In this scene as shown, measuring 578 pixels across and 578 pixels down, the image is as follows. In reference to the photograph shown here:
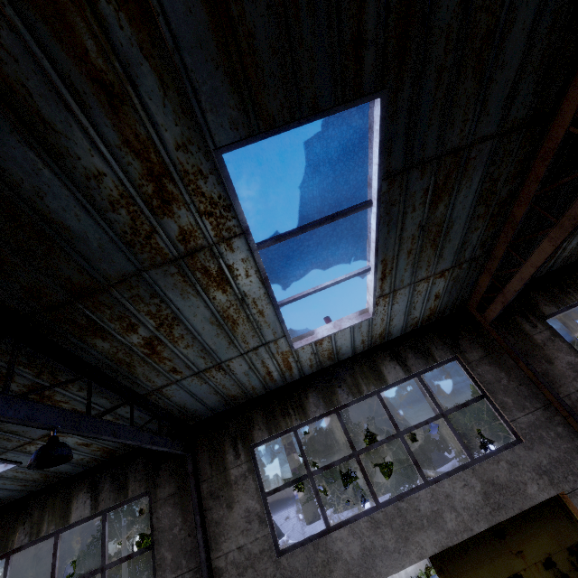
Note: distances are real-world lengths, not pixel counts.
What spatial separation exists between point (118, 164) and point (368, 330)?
5.89m

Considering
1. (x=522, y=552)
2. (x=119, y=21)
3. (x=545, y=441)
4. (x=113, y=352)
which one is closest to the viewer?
(x=119, y=21)

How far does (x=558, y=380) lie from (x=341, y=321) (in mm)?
5114

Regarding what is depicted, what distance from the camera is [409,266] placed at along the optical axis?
567cm

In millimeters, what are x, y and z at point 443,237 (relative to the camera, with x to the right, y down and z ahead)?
(2879, -965, 5371)

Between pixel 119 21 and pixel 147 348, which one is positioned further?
pixel 147 348

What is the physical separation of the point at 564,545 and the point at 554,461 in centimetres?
138

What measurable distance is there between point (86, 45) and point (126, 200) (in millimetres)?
1287

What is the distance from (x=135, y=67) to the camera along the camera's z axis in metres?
2.39

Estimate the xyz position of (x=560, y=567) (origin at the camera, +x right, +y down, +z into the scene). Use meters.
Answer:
(4.83, 4.96, 5.14)

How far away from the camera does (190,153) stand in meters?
2.97

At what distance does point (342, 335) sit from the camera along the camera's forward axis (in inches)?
264

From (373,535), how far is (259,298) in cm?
515

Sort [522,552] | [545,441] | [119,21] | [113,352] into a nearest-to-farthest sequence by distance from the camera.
[119,21] < [113,352] < [522,552] < [545,441]

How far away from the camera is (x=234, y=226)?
3742 mm

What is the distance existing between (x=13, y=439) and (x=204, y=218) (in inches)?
226

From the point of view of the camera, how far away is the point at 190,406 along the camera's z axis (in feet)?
21.9

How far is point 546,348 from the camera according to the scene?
6.98 m

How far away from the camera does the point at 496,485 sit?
5.73m

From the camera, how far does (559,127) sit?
425 centimetres

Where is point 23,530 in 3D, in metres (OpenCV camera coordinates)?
(-6.08, 5.53, 6.61)

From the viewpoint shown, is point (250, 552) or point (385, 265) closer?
point (385, 265)

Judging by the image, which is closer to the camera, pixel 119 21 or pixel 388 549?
pixel 119 21
